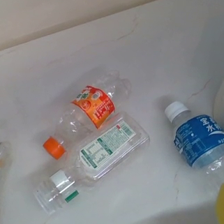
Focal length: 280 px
(1) What lateral offset separates the blue-label bottle at (197, 141) from the gripper's fingertips?
(A) right 15.0 centimetres
(B) left 15.0 centimetres
Solution: A
(2) distance from camera to the blue-label bottle at (197, 141)?
(A) 49.0 centimetres
(B) 34.3 centimetres
(C) 100.1 centimetres
(D) 70.1 centimetres
Solution: B
(3) Along the approach axis only, how far from the fingertips to the orange-label bottle at (92, 106)?
(A) 116.6 centimetres
(B) 44.0 centimetres
(C) 71.7 centimetres
(D) 27.1 centimetres
Solution: D
(4) distance left right from fingers to the white-label bottle at (92, 155)?
Solution: right 1.9 centimetres
(5) Along the approach axis, how far is the white-label bottle at (92, 155) ahead of the jaws?
(A) 21.0 centimetres
(B) 40.8 centimetres
Solution: A
(6) With respect to the gripper, is the orange-label bottle at (92, 106) located on the left or on the right?
(A) right
(B) left
Solution: A
